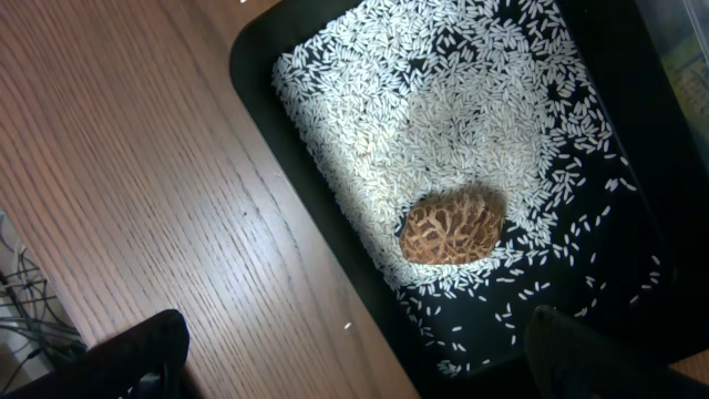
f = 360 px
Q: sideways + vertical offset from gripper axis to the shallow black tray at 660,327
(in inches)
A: Shift 8 inches to the right and 4 inches down.
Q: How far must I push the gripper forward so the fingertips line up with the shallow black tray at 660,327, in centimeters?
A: 10 centimeters.
